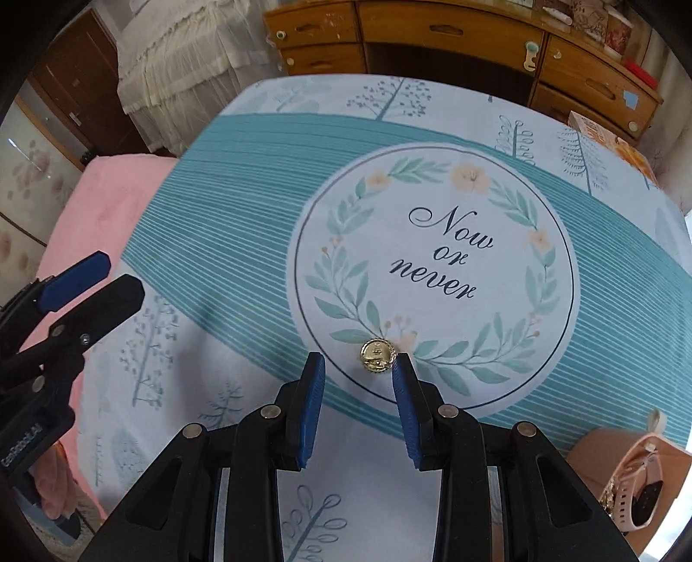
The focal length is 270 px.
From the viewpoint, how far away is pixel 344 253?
16.5 cm

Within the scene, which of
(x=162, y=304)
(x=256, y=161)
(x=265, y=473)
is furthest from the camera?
(x=256, y=161)

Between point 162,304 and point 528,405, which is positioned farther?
point 162,304

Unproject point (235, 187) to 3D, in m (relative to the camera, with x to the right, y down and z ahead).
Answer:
(-0.109, -0.098, 0.204)

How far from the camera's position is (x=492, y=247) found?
0.150m

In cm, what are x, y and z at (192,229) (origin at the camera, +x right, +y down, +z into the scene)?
(-14.8, -6.1, 19.8)

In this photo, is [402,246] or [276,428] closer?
[276,428]

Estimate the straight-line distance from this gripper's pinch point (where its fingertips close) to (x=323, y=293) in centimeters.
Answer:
5.3

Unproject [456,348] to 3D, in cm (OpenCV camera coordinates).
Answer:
(5.4, 2.8, 13.7)

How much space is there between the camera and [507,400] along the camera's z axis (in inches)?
4.82

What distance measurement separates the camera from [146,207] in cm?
23.0

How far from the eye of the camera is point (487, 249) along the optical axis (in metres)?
0.150

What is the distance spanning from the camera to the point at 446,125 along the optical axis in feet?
0.623

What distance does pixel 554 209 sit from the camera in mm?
151

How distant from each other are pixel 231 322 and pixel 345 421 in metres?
0.098

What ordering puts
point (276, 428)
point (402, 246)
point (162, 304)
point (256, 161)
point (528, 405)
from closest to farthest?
point (276, 428), point (528, 405), point (402, 246), point (162, 304), point (256, 161)

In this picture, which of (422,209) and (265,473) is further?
(422,209)

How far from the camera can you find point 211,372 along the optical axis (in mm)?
155

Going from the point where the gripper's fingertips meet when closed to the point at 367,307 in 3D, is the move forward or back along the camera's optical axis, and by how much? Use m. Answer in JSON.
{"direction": "forward", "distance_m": 0.023}

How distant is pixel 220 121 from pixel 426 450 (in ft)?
1.280

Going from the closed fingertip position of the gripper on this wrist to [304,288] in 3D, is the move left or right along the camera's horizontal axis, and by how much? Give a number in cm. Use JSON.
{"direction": "left", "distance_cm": 3.4}

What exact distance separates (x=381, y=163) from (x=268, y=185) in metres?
0.092

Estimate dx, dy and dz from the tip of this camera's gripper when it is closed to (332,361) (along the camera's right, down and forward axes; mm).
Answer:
(-15, -1, 16)

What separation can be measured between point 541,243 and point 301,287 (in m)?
0.163

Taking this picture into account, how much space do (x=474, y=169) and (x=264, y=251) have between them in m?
0.167

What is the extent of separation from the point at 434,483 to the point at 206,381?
0.515 ft

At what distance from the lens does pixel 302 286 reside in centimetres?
16.3
